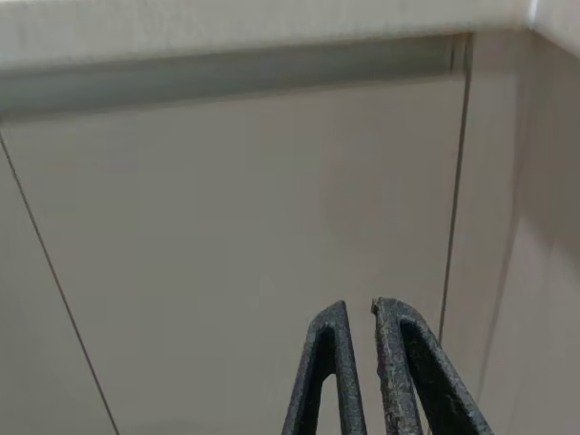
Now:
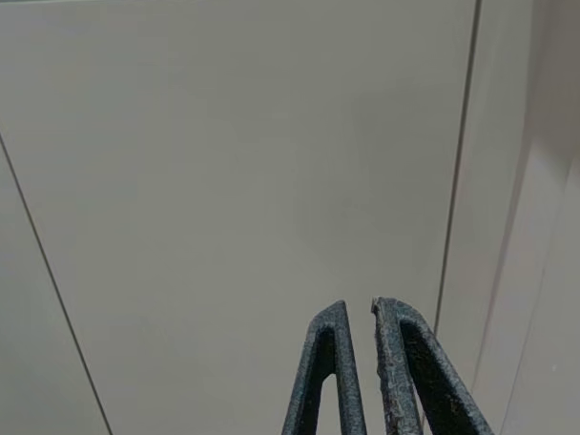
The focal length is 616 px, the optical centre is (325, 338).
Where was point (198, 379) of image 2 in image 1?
[217, 427]
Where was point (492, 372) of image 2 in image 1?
[490, 416]
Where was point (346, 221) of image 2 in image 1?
[352, 288]
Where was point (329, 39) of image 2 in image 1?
[334, 137]
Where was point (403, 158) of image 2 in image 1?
[402, 233]
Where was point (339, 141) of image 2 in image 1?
[344, 221]
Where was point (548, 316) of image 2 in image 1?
[539, 375]
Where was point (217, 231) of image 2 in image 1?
[233, 301]
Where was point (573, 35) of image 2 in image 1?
[554, 134]
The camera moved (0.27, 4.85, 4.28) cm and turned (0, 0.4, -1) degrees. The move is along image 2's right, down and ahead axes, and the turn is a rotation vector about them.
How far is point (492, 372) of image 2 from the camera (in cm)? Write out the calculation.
Same point in image 1: (490, 416)
Lens distortion: small
Without the rotation = (490, 416) rotated by (0, -0.4, 1) degrees = (484, 419)
Disparity in y = 419 − 372 = 47 px
Pixels from centre = 419 − 338 = 81 px
Depth = (focal length × move down − pixels from centre × move ahead) / disparity = (616 × 4.85 − 81 × 4.28) / 47 = (2987.6 − 346.68) / 47 = 2640.92 / 47 = 56.2 cm
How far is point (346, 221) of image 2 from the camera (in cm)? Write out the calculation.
Same point in image 1: (352, 288)
Lens distortion: small
Without the rotation = (352, 288) rotated by (0, -0.4, 1) degrees = (349, 288)
Disparity in y = 288 − 221 = 67 px
Pixels from centre = 288 − 338 = -50 px
Depth = (focal length × move down − pixels from centre × move ahead) / disparity = (616 × 4.85 − (-50) × 4.28) / 67 = (2987.6 − (-214)) / 67 = 3201.6 / 67 = 47.8 cm
